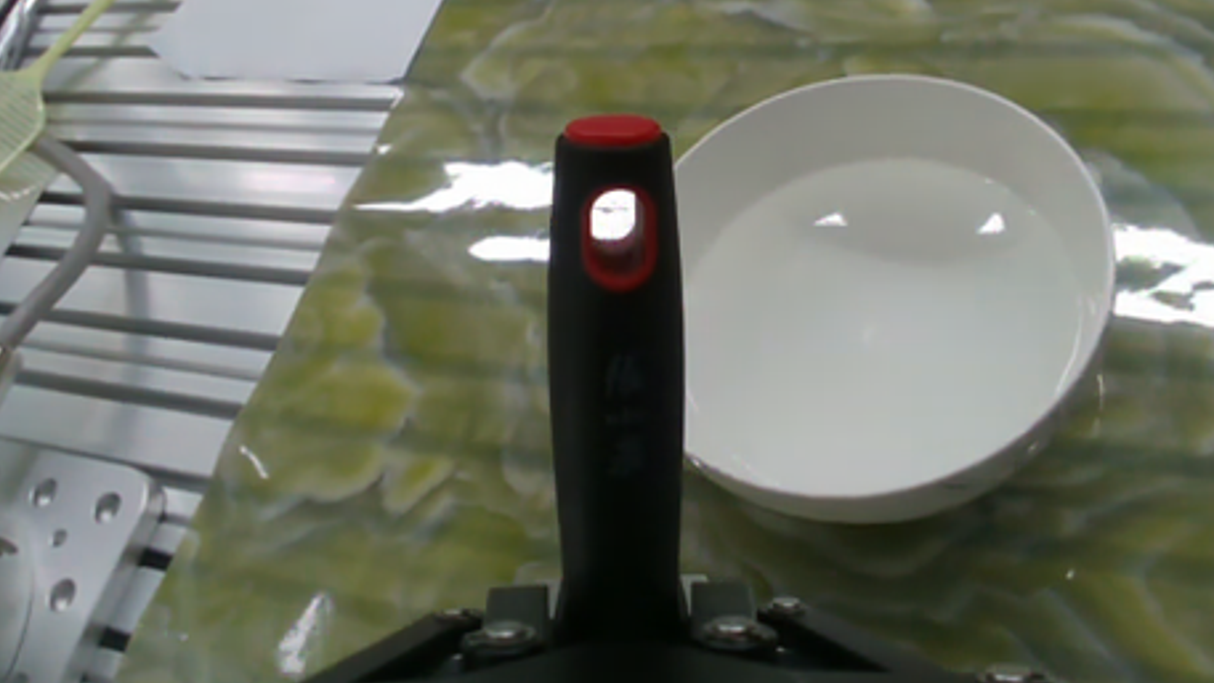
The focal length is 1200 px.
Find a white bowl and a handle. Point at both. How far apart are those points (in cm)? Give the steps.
White bowl: at (896, 229), depth ≈ 50.9 cm
Handle: at (614, 275), depth ≈ 16.5 cm
Offset in the image plane ≈ 11.3 cm
Depth offset = 50.9 − 16.5 = 34.4 cm
Straight-line distance = √(offset in the image plane² + depth offset²) = √(11.3² + 34.4²) = 36.2 cm
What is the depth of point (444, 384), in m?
0.584
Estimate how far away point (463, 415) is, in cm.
56.9
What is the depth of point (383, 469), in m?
0.569
